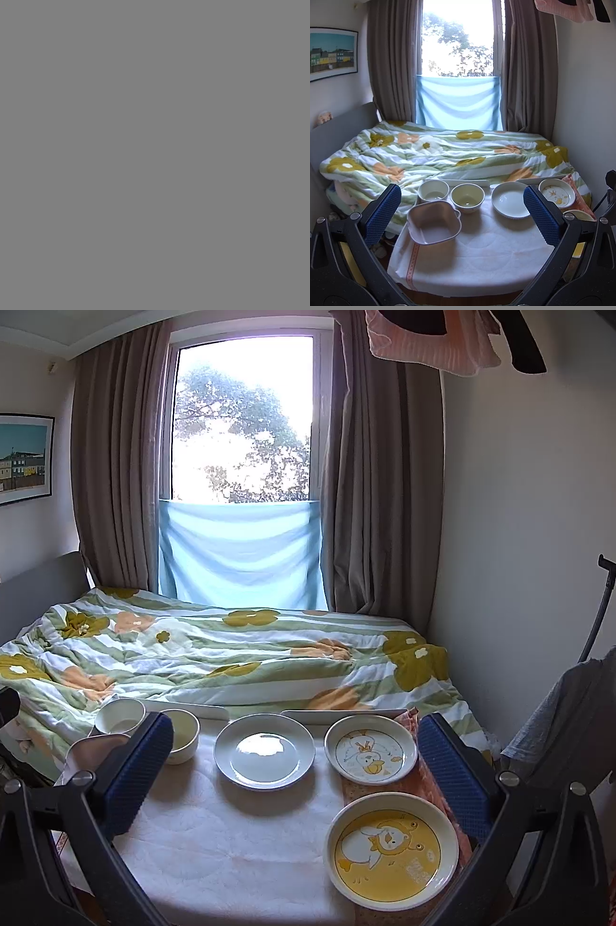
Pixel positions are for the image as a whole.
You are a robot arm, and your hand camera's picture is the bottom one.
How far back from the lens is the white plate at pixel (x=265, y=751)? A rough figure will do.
Roughly 49cm.

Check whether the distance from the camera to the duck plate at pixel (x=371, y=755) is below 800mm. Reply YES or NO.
YES

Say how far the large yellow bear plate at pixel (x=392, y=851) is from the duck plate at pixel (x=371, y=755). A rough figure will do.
They're about 20cm apart.

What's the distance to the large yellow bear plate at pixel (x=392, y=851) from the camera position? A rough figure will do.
I'd estimate 30cm.

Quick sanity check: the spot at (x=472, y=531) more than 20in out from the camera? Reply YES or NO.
YES

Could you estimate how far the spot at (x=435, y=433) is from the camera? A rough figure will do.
That's 120cm.

